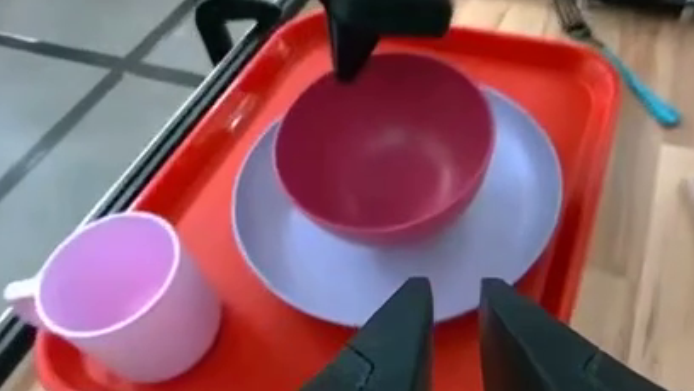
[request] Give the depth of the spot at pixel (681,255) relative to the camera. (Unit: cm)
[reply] 37.7 cm.
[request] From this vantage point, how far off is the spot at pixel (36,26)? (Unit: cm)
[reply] 255.2 cm.
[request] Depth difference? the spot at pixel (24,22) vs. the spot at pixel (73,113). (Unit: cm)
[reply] 47.2 cm.
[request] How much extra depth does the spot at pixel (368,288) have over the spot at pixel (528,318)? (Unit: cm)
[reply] 31.9 cm.
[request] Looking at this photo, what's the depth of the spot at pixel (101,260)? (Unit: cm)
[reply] 37.6 cm.
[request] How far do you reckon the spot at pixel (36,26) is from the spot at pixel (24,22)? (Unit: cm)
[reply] 8.0 cm.
